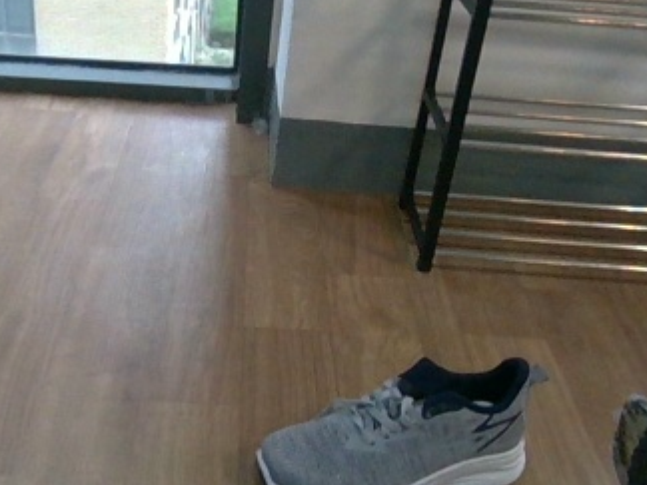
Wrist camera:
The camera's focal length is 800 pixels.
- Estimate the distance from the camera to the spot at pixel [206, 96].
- Approx. 1.613 m.
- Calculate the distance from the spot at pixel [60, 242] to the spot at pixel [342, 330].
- Approx. 0.412 m.
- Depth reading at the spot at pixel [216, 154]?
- Approx. 1.371 m.
